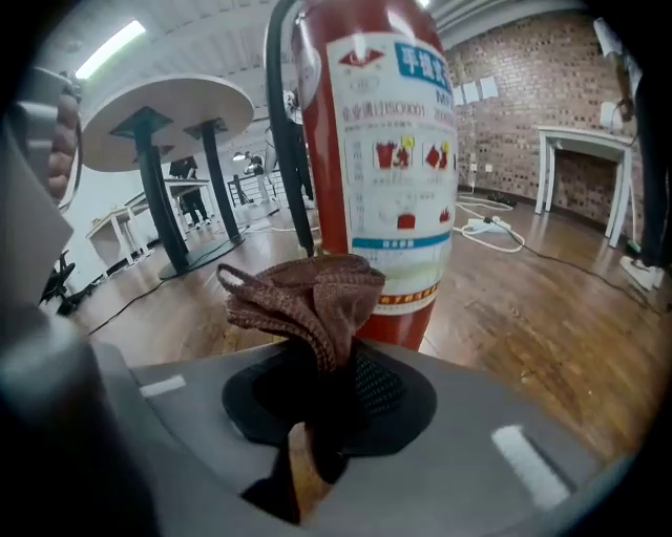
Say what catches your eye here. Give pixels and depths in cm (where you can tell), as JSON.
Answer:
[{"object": "brown knitted cloth", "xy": [306, 299], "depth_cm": 9.2}, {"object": "white label", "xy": [398, 137]}, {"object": "wooden floor", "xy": [525, 305]}, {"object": "round white desk", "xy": [168, 119]}, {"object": "black hose", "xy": [281, 137]}]

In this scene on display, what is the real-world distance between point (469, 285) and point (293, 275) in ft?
1.151

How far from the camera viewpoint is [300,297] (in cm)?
9.2

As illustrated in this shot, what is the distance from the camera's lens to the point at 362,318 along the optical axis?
0.101 meters

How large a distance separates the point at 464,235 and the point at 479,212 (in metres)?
0.538

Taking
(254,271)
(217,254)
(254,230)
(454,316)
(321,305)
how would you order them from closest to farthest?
(321,305) → (454,316) → (254,271) → (217,254) → (254,230)

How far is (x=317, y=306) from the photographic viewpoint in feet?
0.301

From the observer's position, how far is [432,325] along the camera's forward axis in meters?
0.215

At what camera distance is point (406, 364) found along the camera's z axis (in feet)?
0.222

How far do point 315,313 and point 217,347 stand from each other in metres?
0.270

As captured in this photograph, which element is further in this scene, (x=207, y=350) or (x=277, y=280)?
(x=207, y=350)

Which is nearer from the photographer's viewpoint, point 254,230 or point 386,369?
point 386,369

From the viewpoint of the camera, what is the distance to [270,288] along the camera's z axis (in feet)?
0.296

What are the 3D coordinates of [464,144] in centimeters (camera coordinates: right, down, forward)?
(165.1, -157.2, 140.7)

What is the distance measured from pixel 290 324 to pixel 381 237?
7.4 cm

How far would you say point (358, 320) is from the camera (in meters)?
0.100

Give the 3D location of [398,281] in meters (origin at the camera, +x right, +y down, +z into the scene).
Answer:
(0.042, 0.011, 0.103)

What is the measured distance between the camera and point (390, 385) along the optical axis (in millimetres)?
63
